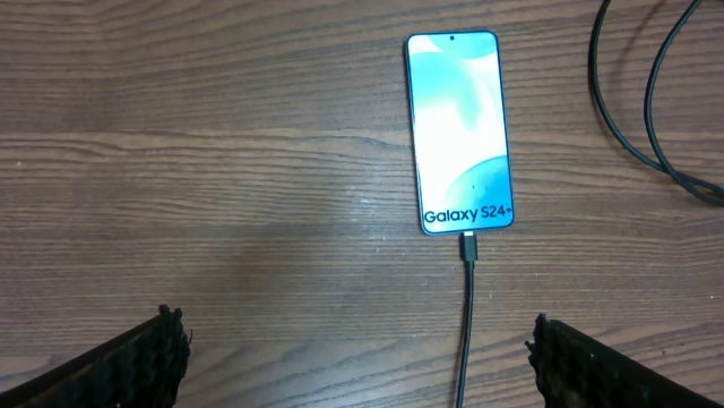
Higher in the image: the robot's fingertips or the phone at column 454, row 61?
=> the phone at column 454, row 61
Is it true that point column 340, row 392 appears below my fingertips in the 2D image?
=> yes
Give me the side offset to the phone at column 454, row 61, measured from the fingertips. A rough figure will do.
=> right 72 mm
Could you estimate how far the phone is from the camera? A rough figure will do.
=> 289 mm
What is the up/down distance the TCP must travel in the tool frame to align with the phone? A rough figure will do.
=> up 46 mm
